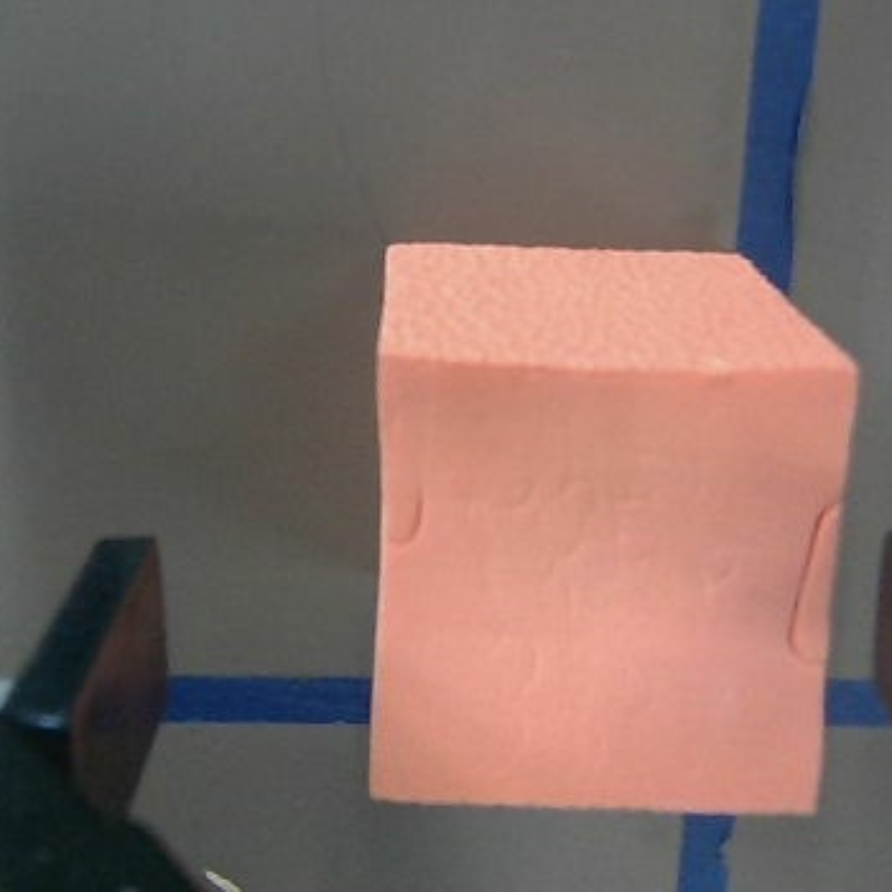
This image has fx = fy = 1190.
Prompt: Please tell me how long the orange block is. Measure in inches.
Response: 3.3 inches

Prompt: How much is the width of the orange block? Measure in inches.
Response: 2.2 inches

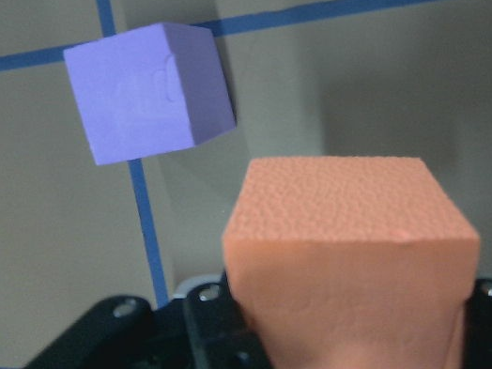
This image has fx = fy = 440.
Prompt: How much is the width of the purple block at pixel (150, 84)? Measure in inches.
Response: 3.1 inches

